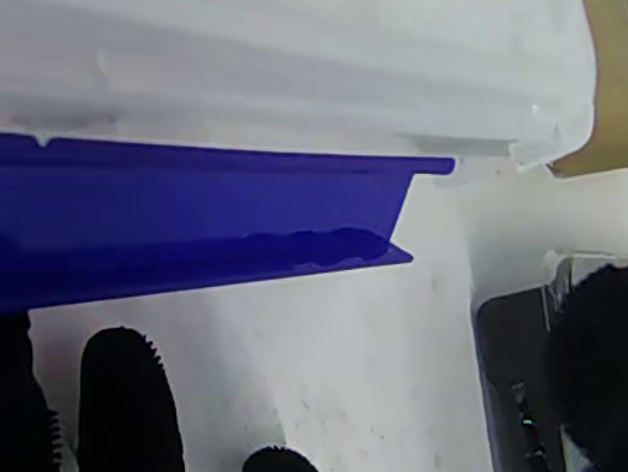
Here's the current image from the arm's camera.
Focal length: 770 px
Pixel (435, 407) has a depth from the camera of 24.8 centimetres.
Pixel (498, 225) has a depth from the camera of 30.0 centimetres.
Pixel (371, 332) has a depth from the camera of 23.1 centimetres.
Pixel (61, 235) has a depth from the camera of 11.3 centimetres.
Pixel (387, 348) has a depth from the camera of 23.6 centimetres.
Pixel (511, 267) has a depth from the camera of 30.0 centimetres.
